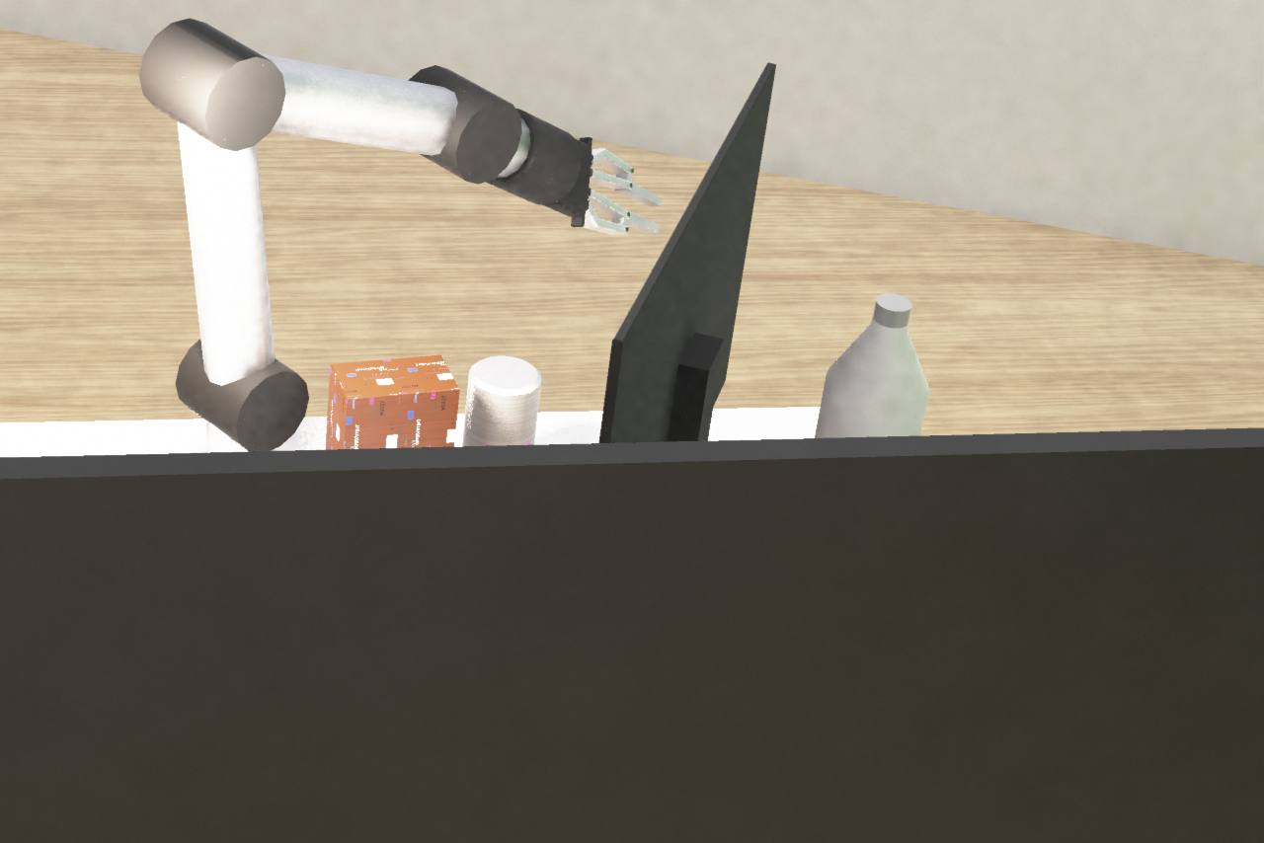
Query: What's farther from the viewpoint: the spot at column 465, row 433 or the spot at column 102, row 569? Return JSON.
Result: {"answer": "spot at column 465, row 433"}
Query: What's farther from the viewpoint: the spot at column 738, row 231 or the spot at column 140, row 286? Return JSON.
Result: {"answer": "spot at column 140, row 286"}
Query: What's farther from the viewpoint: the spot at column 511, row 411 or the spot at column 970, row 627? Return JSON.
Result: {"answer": "spot at column 511, row 411"}
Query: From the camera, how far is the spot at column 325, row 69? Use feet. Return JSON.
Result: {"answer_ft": 6.5}
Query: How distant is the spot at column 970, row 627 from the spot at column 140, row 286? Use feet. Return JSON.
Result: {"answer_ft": 9.4}
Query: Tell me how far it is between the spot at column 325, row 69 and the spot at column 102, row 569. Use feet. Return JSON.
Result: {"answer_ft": 2.7}
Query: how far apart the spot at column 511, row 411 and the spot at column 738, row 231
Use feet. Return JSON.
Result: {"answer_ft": 0.9}
